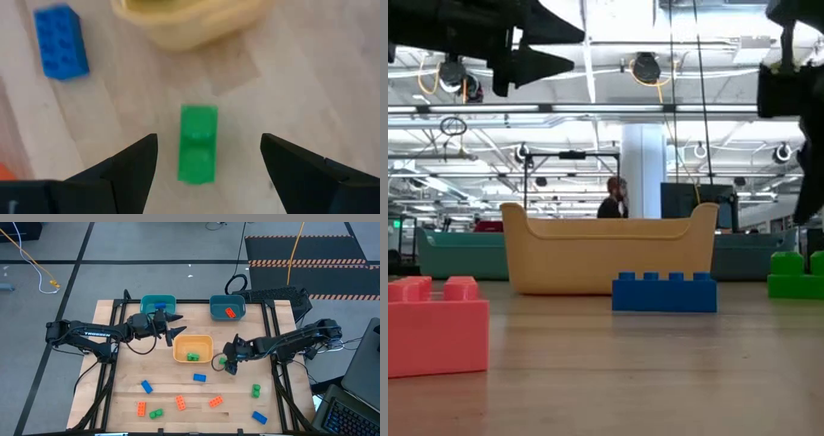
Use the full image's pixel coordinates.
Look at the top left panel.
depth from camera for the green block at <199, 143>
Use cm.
14.9 cm
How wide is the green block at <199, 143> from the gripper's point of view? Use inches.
1.2 in
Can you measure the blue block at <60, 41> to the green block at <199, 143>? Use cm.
14.8 cm
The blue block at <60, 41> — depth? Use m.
0.165 m
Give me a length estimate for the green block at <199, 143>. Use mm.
61 mm
